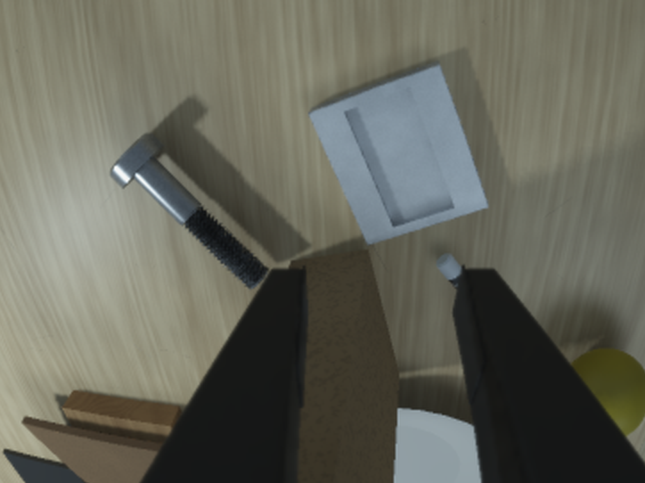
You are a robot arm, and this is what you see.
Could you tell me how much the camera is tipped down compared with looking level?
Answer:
59 degrees
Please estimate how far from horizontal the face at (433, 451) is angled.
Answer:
0 degrees
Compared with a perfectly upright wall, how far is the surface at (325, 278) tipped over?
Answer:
0 degrees
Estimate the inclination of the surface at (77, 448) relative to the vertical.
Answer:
76 degrees
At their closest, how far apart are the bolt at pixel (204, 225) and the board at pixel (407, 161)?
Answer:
2.1 inches
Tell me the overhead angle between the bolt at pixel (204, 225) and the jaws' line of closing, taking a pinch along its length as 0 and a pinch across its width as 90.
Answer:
47 degrees
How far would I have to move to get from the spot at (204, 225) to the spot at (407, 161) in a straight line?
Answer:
4.1 inches
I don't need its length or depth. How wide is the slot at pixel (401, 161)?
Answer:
1.2 inches
